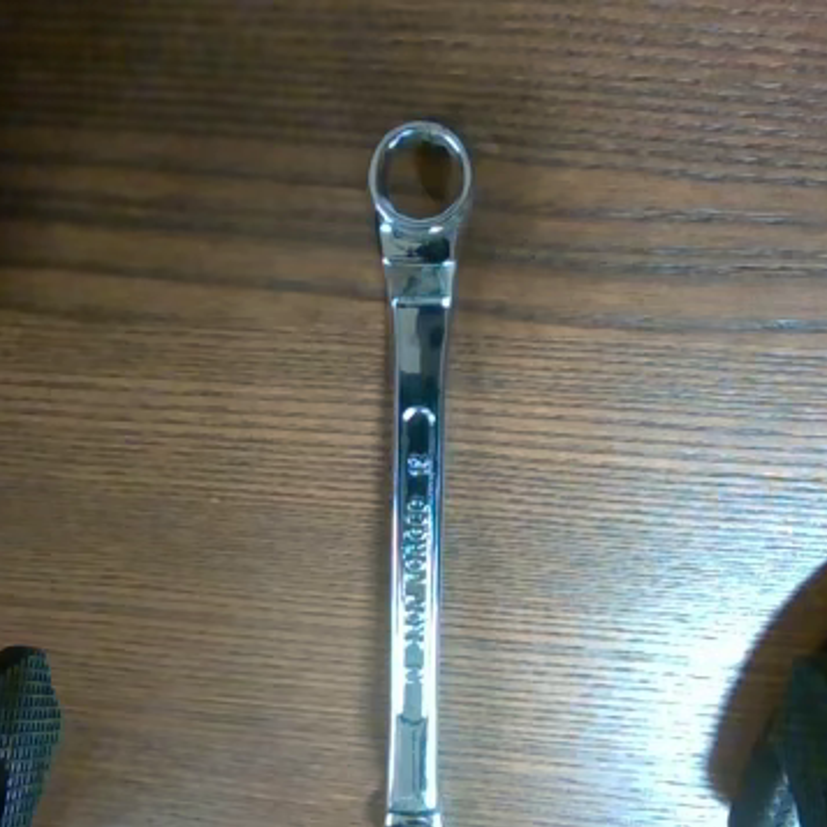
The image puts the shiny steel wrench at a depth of 14 centimeters.
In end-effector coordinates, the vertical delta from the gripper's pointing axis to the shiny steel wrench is 4 centimeters up.
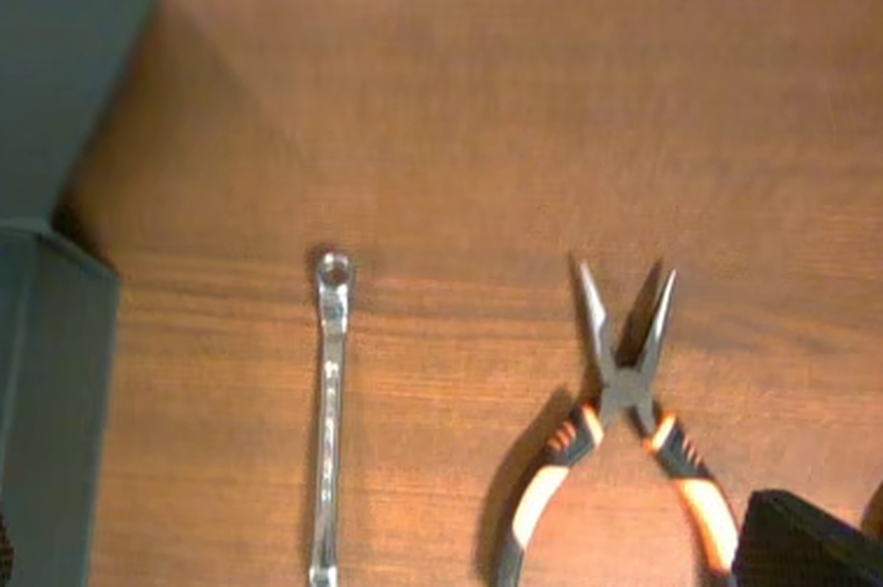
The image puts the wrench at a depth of 36 centimeters.
